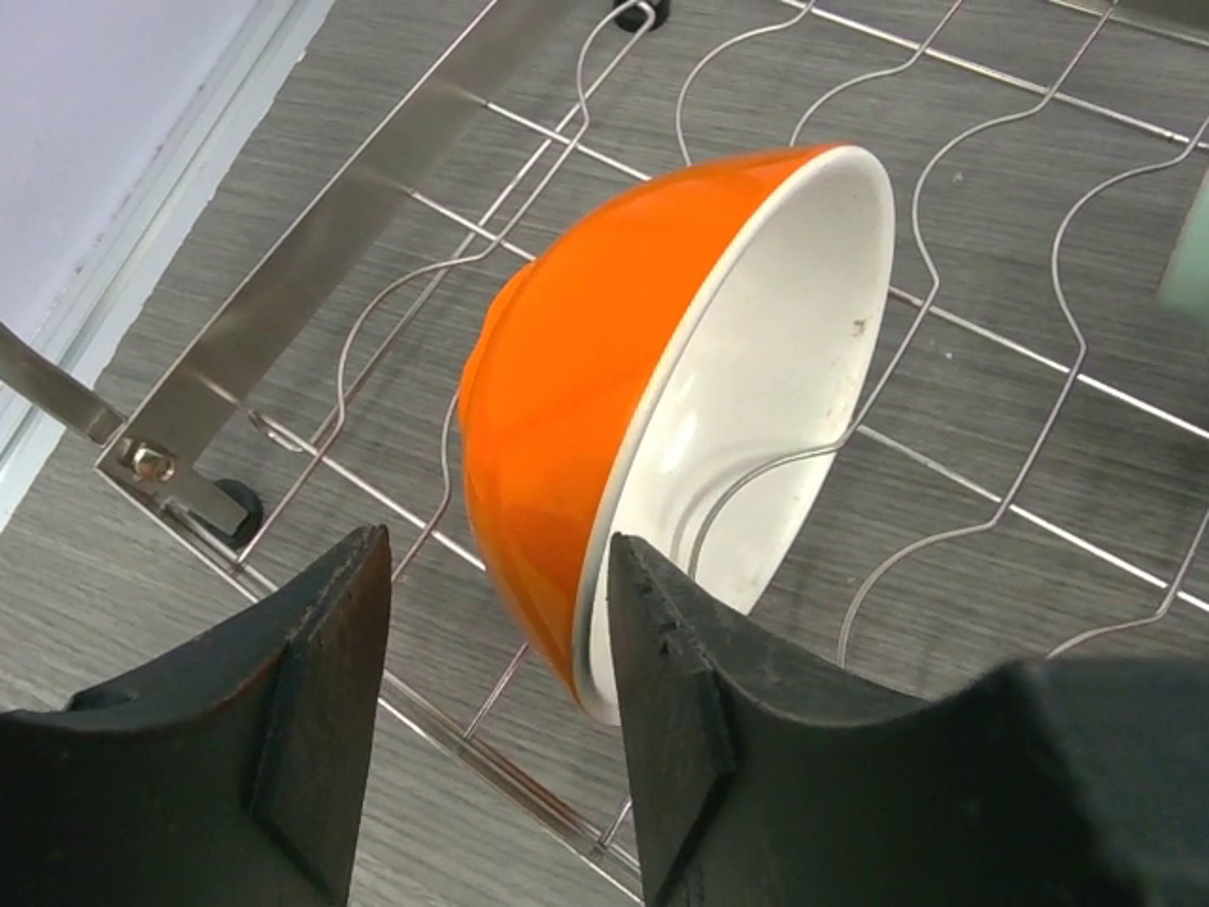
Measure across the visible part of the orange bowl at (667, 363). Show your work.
True size ≈ 9.2 cm
Opposite edges: (497, 584), (839, 146)
Size in pixels = √((839 − 497)² + (584 − 146)²) = 556 px
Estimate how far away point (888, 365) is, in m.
0.261
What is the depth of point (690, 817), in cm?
8.3
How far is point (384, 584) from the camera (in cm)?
14.1
